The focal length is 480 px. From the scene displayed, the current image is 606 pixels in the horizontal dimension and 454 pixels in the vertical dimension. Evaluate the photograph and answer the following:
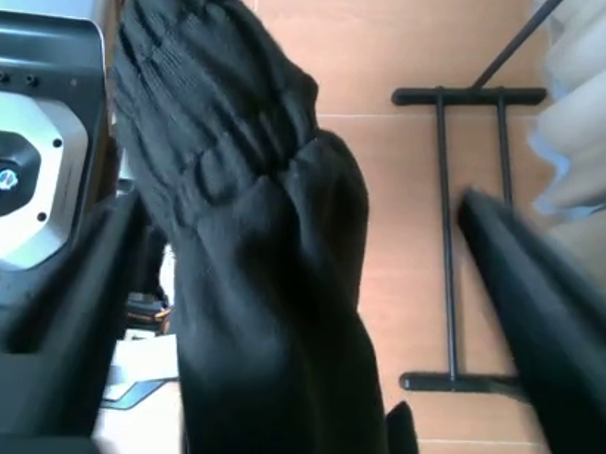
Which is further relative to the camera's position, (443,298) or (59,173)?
(443,298)

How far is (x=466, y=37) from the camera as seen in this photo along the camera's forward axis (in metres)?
1.268

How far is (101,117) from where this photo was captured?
389mm

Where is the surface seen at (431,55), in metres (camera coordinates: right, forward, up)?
(0.332, 1.256, 0.450)

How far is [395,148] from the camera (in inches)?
47.86

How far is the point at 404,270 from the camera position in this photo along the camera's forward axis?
1.168 m

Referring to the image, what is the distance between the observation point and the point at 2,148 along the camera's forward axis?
365mm

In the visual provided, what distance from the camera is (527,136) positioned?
4.030 ft

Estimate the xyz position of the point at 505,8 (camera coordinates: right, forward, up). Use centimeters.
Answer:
(53.4, 128.5, 58.3)

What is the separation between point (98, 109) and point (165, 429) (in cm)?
93.5

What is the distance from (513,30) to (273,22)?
635mm

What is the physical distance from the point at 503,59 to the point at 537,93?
0.124m

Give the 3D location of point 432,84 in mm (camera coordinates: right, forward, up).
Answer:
(332, 1245, 368)

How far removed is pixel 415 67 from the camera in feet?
4.101

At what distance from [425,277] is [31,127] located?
97.6 centimetres

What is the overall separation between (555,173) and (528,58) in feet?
1.027

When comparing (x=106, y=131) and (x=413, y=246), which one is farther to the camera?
(x=413, y=246)

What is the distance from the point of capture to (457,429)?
3.672ft

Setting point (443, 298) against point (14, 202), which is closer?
point (14, 202)

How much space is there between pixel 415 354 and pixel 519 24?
2.967ft

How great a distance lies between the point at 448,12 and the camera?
4.189 feet
